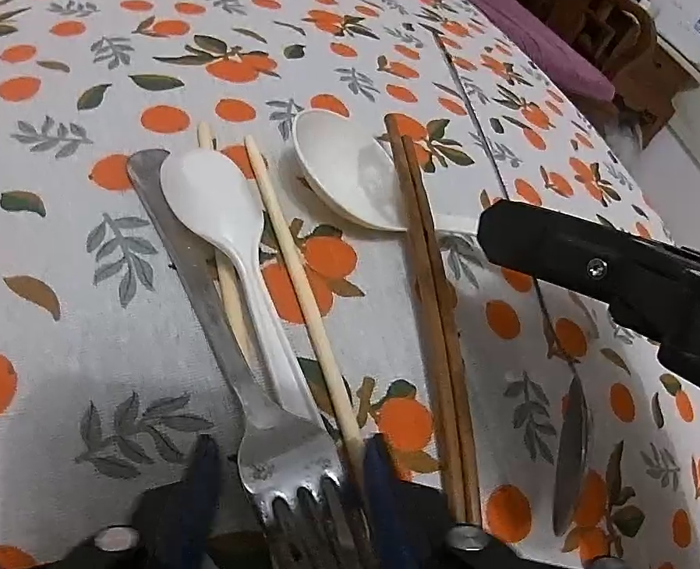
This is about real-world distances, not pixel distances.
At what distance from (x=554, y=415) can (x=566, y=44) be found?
1.173 m

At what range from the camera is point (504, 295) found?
20.8 cm

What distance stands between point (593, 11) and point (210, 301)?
4.542ft

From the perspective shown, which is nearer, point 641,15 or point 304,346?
point 304,346

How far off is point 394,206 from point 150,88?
0.128 m

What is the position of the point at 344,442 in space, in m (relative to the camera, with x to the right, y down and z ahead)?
(-0.001, 0.047, 0.140)

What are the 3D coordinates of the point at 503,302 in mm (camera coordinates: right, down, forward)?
(68, 7, 205)

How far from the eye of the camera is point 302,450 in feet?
0.405

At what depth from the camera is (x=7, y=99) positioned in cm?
16.8

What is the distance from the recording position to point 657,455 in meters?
0.195

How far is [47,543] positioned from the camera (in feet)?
0.297

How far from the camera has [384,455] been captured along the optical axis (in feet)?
0.354

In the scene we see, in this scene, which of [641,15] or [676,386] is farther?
[641,15]

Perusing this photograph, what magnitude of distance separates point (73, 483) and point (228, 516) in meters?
0.043

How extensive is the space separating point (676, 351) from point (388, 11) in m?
0.398

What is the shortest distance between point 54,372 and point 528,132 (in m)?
0.333

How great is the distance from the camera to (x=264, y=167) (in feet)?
0.629

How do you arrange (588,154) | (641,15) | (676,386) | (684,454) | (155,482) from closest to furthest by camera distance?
(155,482) → (684,454) → (676,386) → (588,154) → (641,15)

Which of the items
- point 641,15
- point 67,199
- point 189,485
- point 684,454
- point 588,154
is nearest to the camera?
point 189,485

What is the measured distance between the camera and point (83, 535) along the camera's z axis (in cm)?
9.6

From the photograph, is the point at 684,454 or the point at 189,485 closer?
the point at 189,485

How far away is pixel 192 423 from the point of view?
0.126 m

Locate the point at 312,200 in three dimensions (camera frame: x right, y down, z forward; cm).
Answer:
(-1.5, -3.4, 19.5)
